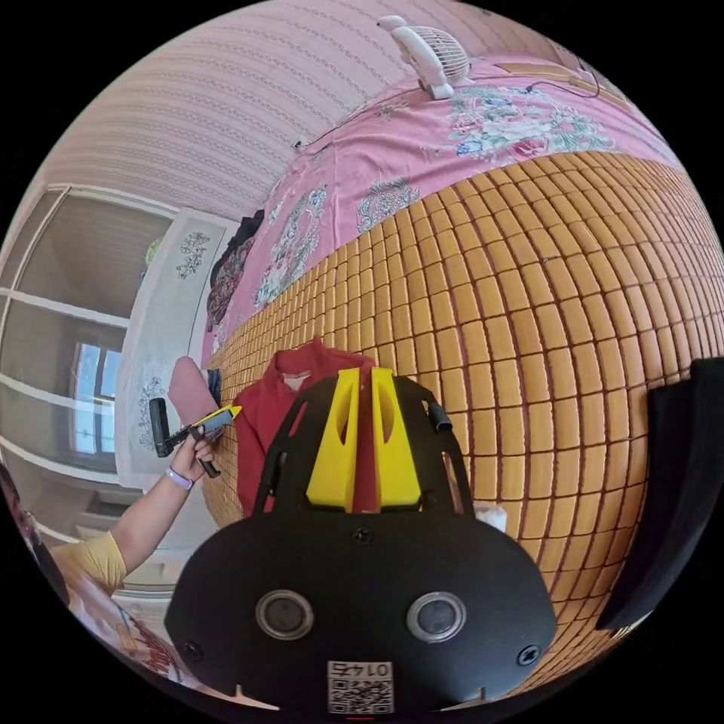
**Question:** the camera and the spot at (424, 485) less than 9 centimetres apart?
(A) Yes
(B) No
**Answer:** (A) Yes

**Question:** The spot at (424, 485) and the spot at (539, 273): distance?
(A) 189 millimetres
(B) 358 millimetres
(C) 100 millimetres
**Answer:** (A) 189 millimetres

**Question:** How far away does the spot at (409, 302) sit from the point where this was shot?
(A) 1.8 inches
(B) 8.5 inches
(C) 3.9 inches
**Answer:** (B) 8.5 inches

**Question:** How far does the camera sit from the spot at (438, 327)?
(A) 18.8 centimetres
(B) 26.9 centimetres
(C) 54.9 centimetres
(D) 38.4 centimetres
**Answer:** (A) 18.8 centimetres

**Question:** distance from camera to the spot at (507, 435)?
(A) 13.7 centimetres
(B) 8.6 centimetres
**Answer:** (A) 13.7 centimetres

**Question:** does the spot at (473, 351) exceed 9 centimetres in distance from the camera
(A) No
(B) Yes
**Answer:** (B) Yes

